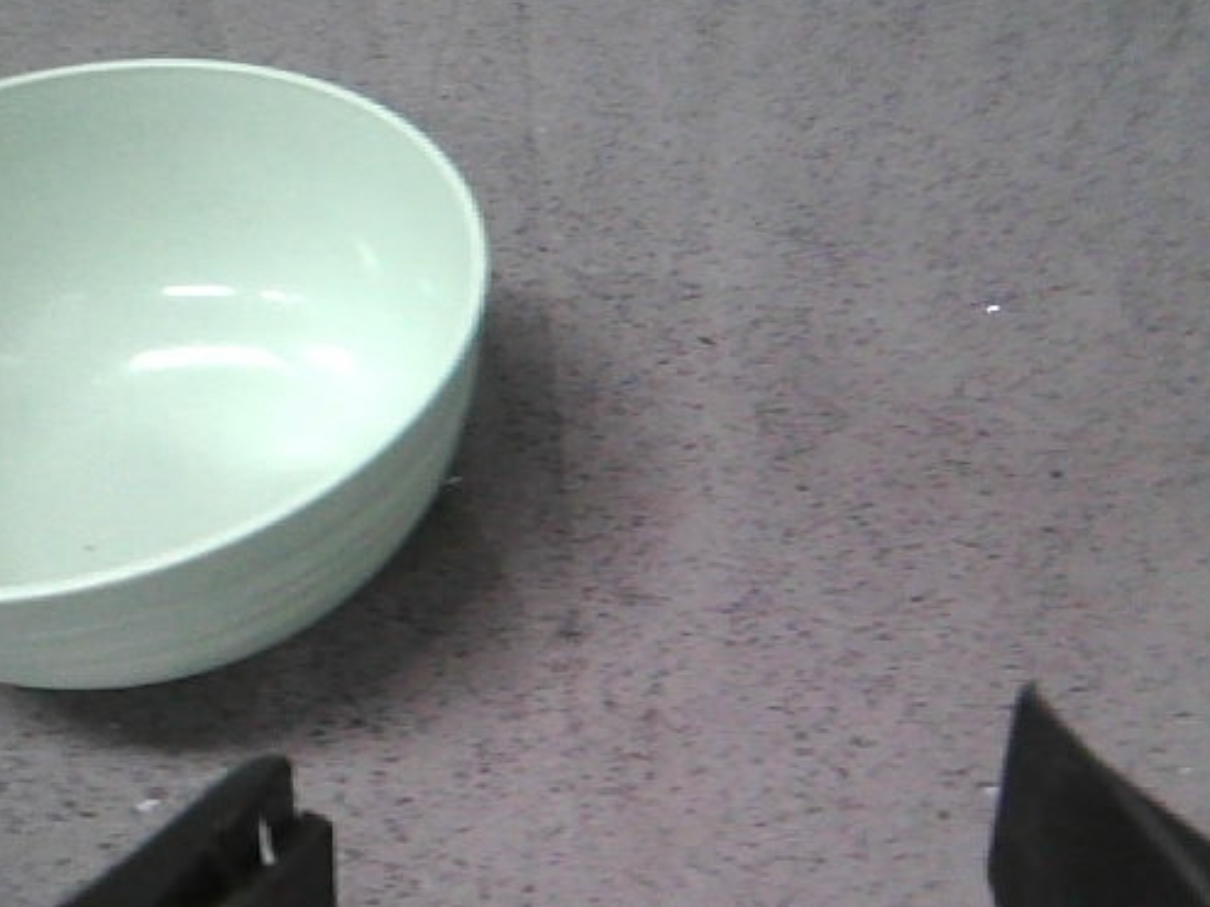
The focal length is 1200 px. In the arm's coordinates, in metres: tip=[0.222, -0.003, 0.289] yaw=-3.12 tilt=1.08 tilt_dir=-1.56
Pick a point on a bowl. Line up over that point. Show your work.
Bowl: pixel (128, 341)
Going straight down, the gripper lands: below the picture
Gap right in the picture ≈ -0.162 m
Gap up in the picture ≈ 0.239 m
Picture right, in the arm's axes = (cos(yaw), sin(yaw)) = (cos(-3.12), sin(-3.12)) = (-1.000, -0.022)
Picture up, in the arm's axes = (-sin(yaw), cos(yaw)) = (0.022, -1.000)
Move = gap right × picture right + gap up × picture up = -0.162 × (-1.000, -0.022) + 0.239 × (0.022, -1.000) = (0.167, -0.235) m
New position = tip + move = (0.222, -0.003) + (0.167, -0.235) = (0.389, -0.238) m
Length of the move = √(0.167² + (-0.235)²) = 0.288 m
Lined up to begin with (within 0.02 m)? 0.288 ≥ 0.02, so no
